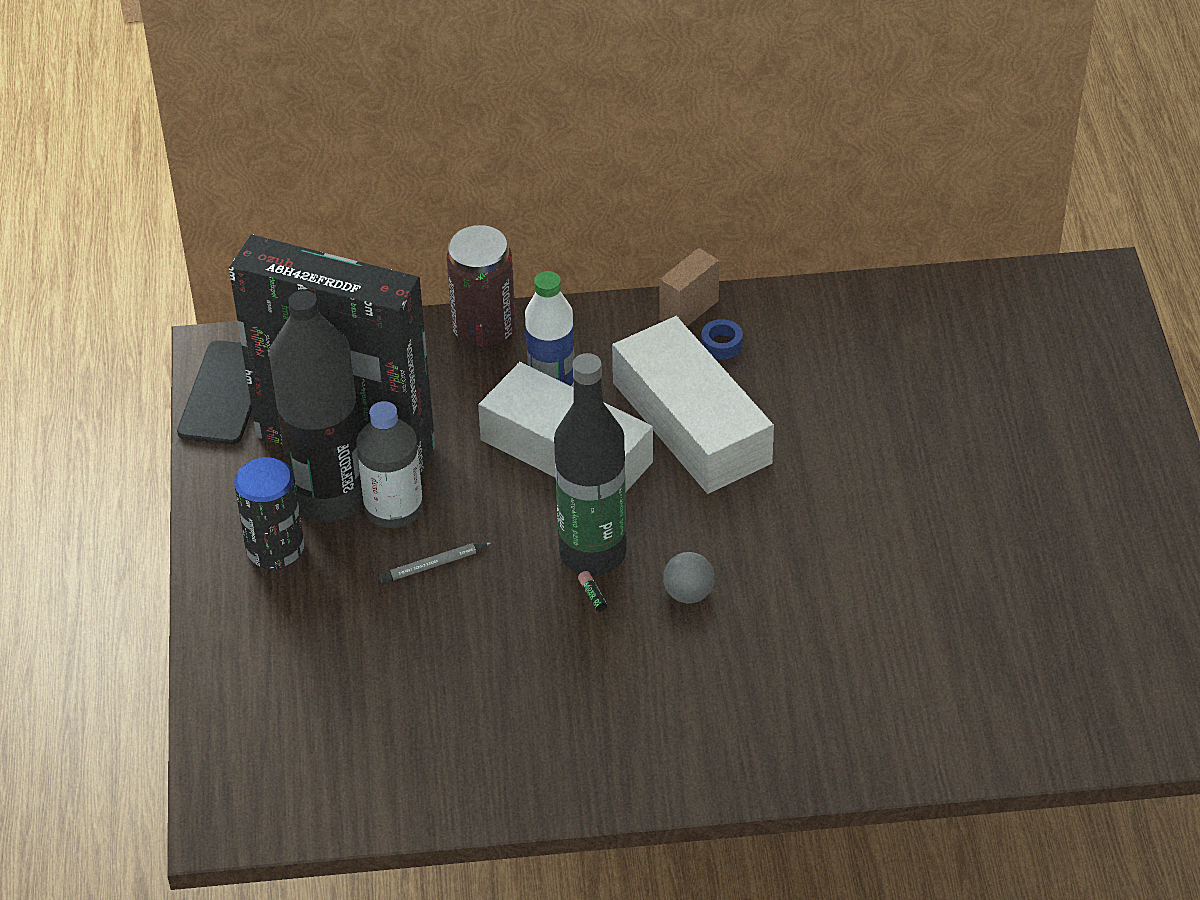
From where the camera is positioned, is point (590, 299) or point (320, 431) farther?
point (590, 299)

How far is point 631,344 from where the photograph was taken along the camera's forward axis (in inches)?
127.40

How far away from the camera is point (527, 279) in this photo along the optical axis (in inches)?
150.79

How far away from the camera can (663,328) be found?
325.3 centimetres

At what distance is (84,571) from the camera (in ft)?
13.184

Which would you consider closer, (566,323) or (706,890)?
(566,323)

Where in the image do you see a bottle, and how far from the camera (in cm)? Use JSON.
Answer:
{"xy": [317, 411], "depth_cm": 301.3}

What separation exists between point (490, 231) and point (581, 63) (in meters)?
0.388

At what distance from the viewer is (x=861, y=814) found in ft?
9.425

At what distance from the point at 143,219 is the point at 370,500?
1551 mm

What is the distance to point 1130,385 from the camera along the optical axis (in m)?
3.269

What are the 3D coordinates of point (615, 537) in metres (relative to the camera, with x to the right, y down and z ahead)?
(0.017, 0.097, 3.055)

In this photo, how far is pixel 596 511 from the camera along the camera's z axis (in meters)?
3.008

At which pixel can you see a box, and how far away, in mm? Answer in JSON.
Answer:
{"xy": [692, 404], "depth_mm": 3169}

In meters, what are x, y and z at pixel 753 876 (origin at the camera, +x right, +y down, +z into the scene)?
(0.203, 0.563, 3.643)

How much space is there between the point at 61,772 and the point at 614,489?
1155mm

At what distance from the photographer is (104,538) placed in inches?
159.87

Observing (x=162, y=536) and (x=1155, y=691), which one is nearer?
(x=1155, y=691)

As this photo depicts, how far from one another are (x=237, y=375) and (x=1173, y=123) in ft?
6.528
